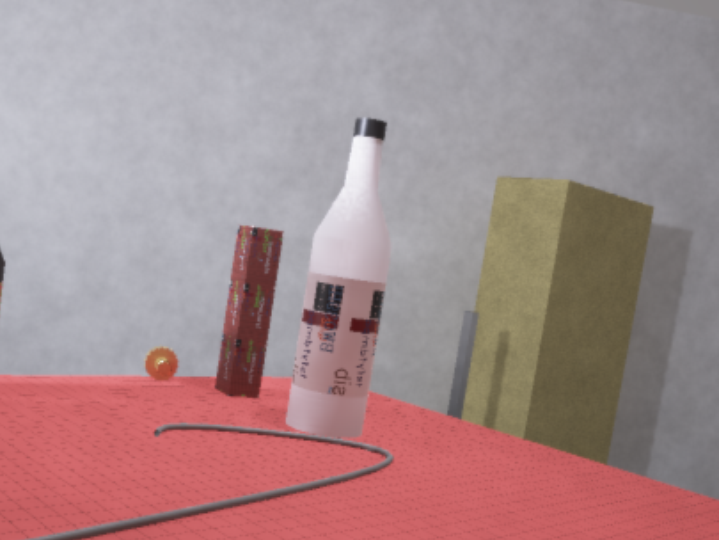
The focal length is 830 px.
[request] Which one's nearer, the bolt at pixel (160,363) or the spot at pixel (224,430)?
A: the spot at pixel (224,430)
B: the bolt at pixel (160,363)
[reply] A
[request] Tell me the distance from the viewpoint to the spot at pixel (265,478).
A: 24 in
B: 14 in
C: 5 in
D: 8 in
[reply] A
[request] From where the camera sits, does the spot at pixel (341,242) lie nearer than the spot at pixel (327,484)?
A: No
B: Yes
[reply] A
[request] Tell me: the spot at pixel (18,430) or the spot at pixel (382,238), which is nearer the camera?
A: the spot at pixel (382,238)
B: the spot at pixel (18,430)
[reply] B
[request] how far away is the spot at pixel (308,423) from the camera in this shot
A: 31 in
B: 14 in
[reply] A
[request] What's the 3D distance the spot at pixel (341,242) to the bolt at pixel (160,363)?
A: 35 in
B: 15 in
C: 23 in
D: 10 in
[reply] D
